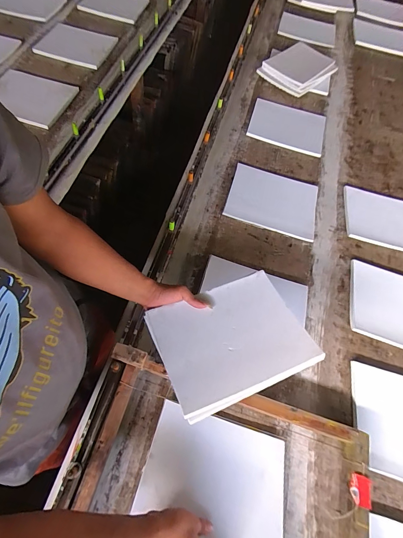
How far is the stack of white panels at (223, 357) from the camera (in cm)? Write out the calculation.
Opposite edges: (171, 386), (306, 330)
Actual size ≈ 28.3 cm
Size in pixels = √((306 - 171)² + (386 - 330)²) = 146 px
Focal length ≈ 290 px
Depth = focal length · actual size / size in pixels = 290 · 28.3 / 146 = 56.2 cm
